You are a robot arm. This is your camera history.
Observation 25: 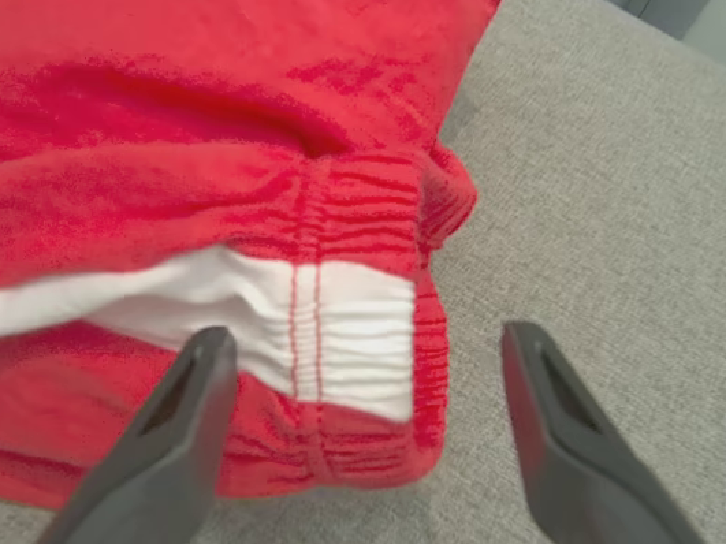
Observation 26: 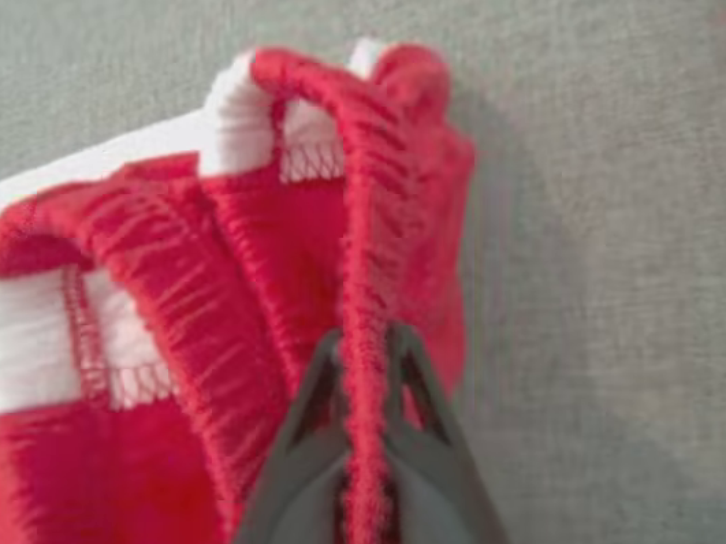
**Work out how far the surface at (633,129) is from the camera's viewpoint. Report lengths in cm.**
It's roughly 15 centimetres from the lens.

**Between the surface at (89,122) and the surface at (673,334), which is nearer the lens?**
Looks like the surface at (673,334).

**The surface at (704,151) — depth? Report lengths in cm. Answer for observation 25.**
Roughly 25 centimetres from the viewpoint.

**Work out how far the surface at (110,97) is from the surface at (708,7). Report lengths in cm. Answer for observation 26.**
My estimate is 18 centimetres.

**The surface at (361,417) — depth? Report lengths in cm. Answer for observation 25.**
About 12 centimetres from the camera.

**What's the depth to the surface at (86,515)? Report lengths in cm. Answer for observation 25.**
It's 7 centimetres away.

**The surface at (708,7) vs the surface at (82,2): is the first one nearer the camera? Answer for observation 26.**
yes

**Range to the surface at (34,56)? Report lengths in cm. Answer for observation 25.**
15 centimetres, roughly.

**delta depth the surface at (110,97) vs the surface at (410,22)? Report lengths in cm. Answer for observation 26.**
4 centimetres more distance.

